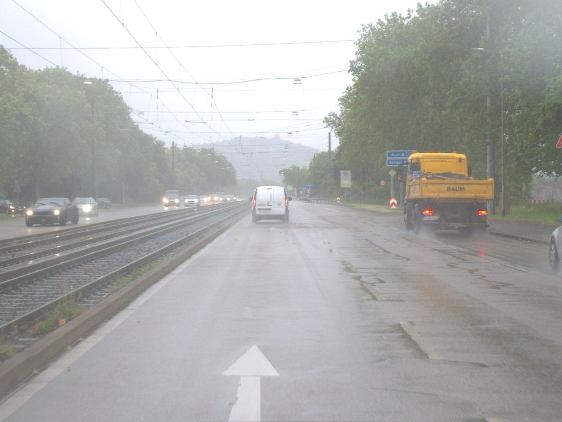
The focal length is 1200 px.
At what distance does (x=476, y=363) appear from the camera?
10.7m

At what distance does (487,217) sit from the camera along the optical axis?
134 ft

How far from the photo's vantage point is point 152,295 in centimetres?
1731

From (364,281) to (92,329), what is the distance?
7813 millimetres

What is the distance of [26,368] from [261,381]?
187cm

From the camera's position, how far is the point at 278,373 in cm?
1008

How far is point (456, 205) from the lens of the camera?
135 ft

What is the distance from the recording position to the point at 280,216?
56.1 metres

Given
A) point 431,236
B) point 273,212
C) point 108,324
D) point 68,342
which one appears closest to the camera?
point 68,342

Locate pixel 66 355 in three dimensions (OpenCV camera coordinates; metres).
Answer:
(-1.97, 1.32, 11.09)

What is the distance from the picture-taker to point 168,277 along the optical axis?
20.0 metres

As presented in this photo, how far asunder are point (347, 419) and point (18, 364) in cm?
294

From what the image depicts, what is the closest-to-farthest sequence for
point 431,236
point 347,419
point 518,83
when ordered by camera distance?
point 347,419 < point 431,236 < point 518,83

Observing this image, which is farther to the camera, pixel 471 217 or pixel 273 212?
pixel 273 212

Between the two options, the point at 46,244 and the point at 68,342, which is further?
the point at 46,244

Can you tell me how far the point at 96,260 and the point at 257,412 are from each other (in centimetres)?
2005

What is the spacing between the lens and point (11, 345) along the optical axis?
1075 centimetres

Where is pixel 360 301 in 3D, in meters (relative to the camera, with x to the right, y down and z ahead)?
(1.07, 1.21, 16.19)

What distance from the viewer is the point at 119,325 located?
1337 cm

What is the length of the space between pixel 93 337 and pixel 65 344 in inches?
52.6

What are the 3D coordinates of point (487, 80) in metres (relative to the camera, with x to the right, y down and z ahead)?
(11.67, -7.36, 67.99)

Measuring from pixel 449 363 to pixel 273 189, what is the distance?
149 feet

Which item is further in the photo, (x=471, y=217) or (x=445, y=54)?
(x=445, y=54)
